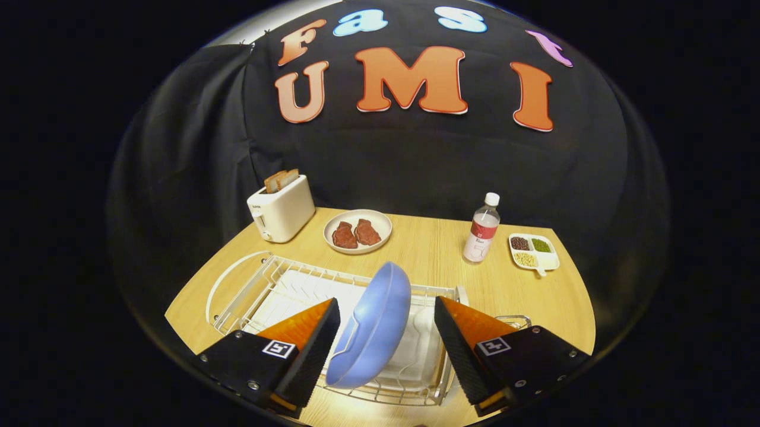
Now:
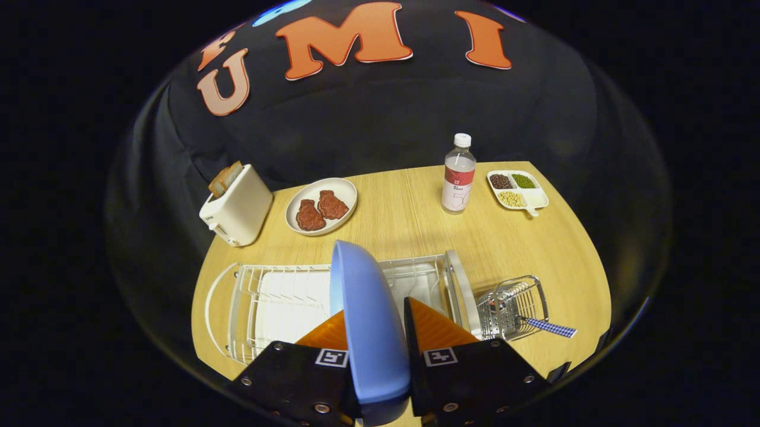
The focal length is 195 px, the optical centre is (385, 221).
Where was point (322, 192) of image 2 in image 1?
[360, 220]
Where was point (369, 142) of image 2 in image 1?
[414, 188]
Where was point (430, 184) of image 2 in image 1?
[456, 235]
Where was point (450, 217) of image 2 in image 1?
[467, 266]
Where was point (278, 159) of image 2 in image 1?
[327, 181]
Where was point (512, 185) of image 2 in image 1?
[529, 247]
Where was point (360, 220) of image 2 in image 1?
[388, 252]
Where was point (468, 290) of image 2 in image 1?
hidden
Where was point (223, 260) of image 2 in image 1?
[251, 247]
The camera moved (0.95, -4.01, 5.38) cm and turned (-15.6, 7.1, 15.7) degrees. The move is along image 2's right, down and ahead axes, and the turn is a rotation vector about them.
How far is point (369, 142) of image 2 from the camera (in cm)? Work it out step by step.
In image 1: (414, 188)
Lens distortion: too large to triangulate
Depth ≈ 56.5 cm
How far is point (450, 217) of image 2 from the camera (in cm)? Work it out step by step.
In image 1: (467, 266)
Lens distortion: too large to triangulate
Depth ≈ 41.4 cm
